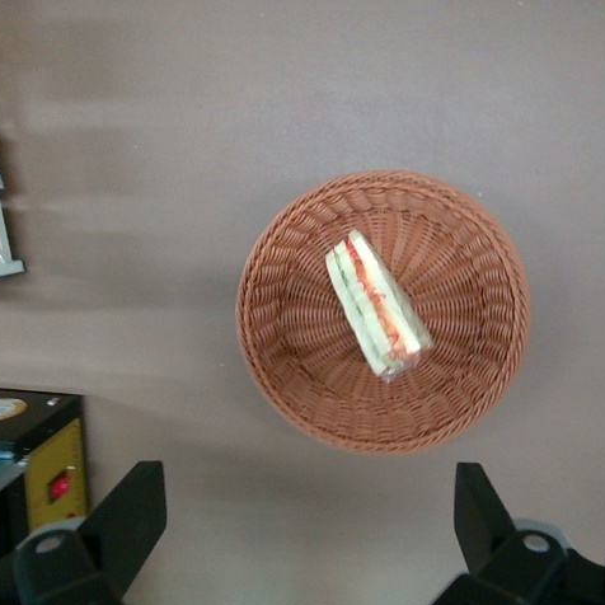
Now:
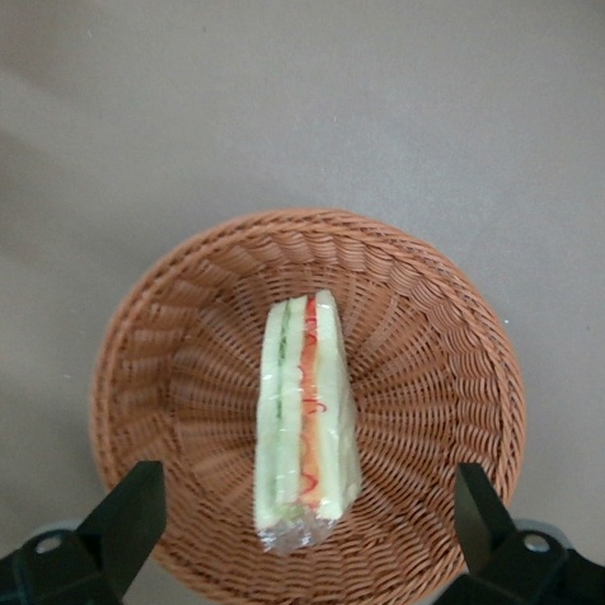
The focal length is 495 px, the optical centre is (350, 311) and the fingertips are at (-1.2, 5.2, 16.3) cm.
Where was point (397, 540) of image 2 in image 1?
[474, 368]
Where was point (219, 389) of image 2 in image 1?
[317, 325]
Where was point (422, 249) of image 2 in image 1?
[399, 174]
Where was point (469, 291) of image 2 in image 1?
[440, 186]
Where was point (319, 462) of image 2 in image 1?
[394, 323]
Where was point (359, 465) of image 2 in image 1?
[425, 328]
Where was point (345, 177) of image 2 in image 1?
[330, 154]
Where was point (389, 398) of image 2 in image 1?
[425, 279]
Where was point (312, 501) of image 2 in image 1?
[400, 346]
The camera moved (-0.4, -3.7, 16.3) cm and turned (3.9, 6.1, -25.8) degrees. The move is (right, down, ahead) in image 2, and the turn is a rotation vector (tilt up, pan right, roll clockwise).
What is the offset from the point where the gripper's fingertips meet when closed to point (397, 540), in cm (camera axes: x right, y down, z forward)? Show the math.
Match in image 1: (474, 368)
Lens distortion: small
With the camera's turn undone = (474, 368) rotated by (-3.9, -6.1, 25.8) degrees = (378, 437)
Disparity in y = 437 - 540 = -103 px
Pixels from centre = 437 - 311 = 126 px
Depth = (focal length * move down - pixels from centre * move ahead) / disparity = (495 * (-3.7) - 126 * 16.3) / (-103) = (-1831.5 - 2053.8) / (-103) = -3885.3 / (-103) = 37.7 cm
Right of the camera ~ 3.6 cm
Down from the camera ~ 17.6 cm
Offset = (right, down, depth) - fingertips = (3.6, 17.6, 37.7) - (-1.2, 5.2, 16.3) = (4.8, 12.4, 21.4) cm
Between the fingers? no
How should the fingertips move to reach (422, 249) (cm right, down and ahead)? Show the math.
Match in image 1: (399, 174)
Lens distortion: small
With the camera's turn undone = (399, 174) rotated by (-3.9, -6.1, 25.8) degrees = (393, 232)
Disparity in x = 393 - 422 = -29 px
Pixels from centre = 393 - 350 = 43 px
Depth = (focal length * move right - pixels from centre * move ahead) / disparity = (495 * (-0.4) - 43 * 16.3) / (-29) = (-198 - 700.9) / (-29) = -898.9 / (-29) = 31.0 cm
Right of the camera = (x - centre x) * depth / focal length = (422 - 350) * 31.0 / 495 = 4.5 cm
Down from the camera = (y - centre y) * depth / focal length = (249 - 311) * 31.0 / 495 = -3.9 cm
Offset = (right, down, depth) - fingertips = (4.5, -3.9, 31.0) - (-1.2, 5.2, 16.3) = (5.7, -9.1, 14.7) cm
Between the fingers? no
